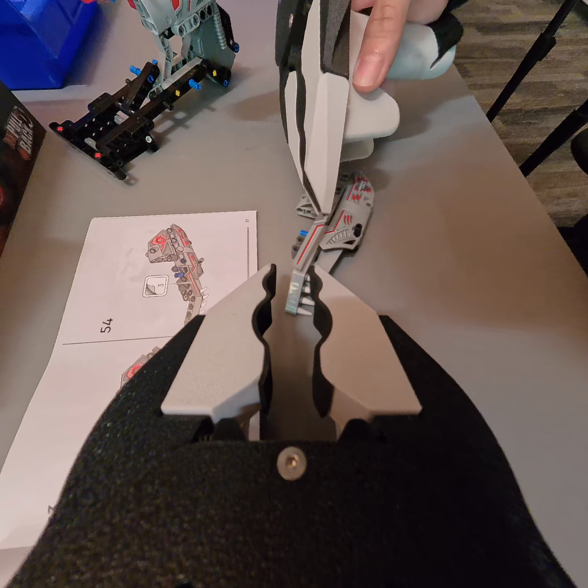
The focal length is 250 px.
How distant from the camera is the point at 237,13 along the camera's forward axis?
31.9cm

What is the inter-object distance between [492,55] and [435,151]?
2.418m

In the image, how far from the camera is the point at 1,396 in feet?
0.468

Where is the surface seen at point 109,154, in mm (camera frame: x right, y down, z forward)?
(-144, -109, 192)

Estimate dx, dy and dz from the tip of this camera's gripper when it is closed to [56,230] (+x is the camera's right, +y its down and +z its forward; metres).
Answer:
(-0.180, -0.034, 0.035)

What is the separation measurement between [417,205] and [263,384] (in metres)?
0.201

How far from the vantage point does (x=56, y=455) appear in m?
0.131

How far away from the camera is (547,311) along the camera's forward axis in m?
0.171

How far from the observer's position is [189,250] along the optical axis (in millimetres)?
183

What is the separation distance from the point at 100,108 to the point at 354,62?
0.211 meters

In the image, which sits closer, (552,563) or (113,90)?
(552,563)

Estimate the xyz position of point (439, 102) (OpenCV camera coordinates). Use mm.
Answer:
(153, -201, 259)

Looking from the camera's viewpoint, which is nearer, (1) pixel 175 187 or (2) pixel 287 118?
(2) pixel 287 118

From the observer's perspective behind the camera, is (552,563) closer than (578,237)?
Yes

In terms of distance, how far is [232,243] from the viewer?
187mm

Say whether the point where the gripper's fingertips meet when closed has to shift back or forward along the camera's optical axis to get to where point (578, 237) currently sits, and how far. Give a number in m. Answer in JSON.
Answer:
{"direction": "forward", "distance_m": 0.069}

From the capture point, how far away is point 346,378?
0.236 ft

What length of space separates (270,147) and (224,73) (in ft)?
0.307

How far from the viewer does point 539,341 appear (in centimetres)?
16.3

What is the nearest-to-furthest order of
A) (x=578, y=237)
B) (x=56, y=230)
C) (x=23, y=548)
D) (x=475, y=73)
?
(x=23, y=548) < (x=56, y=230) < (x=578, y=237) < (x=475, y=73)

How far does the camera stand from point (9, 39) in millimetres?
213

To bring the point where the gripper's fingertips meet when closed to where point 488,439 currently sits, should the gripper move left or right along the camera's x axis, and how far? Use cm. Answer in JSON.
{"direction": "right", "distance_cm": 4.6}

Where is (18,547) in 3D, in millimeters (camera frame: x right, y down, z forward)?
(-130, 119, 116)

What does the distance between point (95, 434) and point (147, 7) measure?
262 mm

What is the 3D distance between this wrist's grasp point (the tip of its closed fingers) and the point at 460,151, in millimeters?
213

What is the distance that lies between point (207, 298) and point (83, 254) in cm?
10.0

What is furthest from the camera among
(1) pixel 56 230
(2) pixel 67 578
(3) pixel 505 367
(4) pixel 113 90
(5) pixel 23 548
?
(4) pixel 113 90
